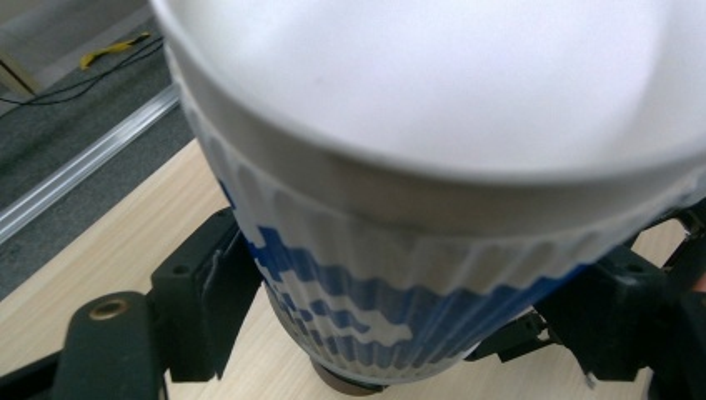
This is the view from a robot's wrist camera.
The distance from the camera to the spot at pixel (30,57) is 1.4 metres.
The distance from the camera to the spot at pixel (9,255) is 1.1 metres.
The distance from the camera to the spot at pixel (120,112) is 1.3 metres.
The distance from the camera to the spot at pixel (110,282) is 0.4 metres.
The distance from the camera to the spot at pixel (34,114) is 1.3 metres.
The distance from the camera to the spot at pixel (149,134) is 1.3 metres.
